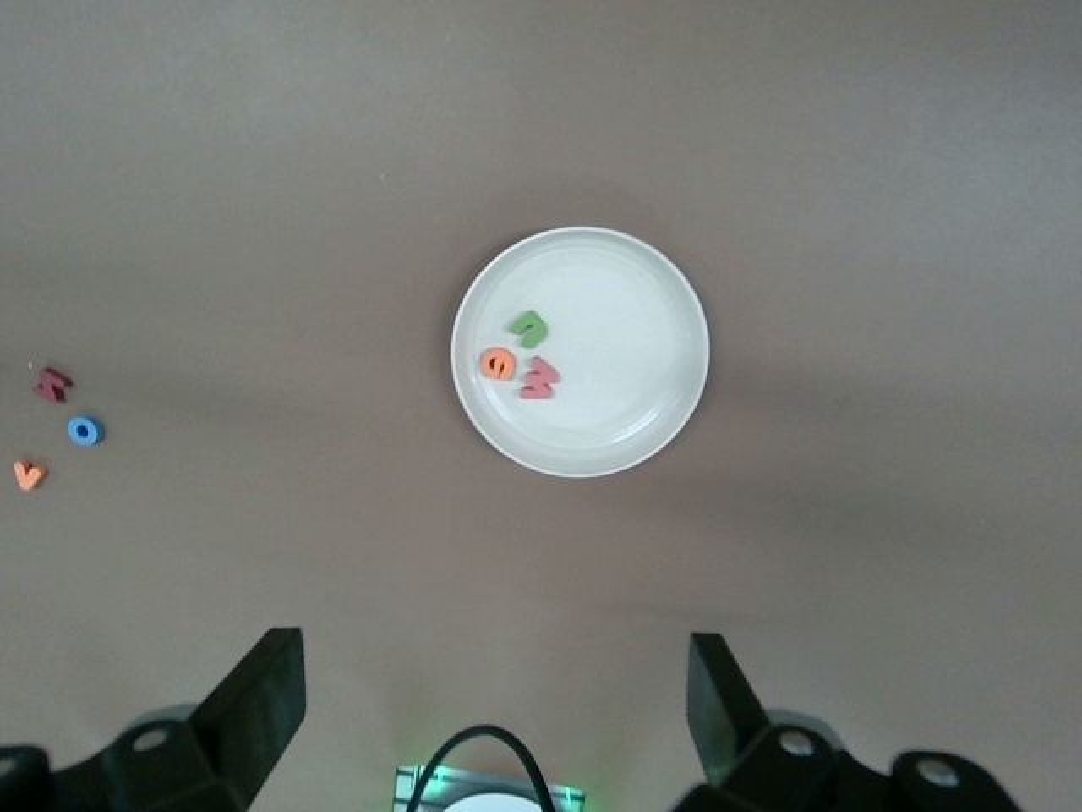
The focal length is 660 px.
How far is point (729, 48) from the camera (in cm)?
46.0
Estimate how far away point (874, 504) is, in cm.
56.0
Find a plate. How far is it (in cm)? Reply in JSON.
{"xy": [587, 300], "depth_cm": 51.0}
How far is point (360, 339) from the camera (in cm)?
53.2
